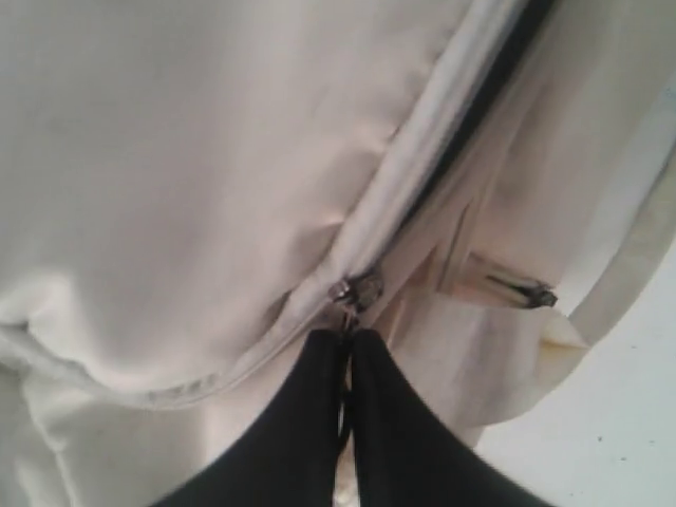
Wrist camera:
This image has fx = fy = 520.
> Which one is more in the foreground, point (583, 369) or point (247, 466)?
point (247, 466)
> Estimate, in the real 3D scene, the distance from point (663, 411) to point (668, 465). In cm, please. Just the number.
2.8
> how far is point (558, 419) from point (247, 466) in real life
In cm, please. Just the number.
25.1
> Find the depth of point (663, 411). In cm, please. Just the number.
26.0
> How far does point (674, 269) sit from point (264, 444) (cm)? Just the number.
25.3
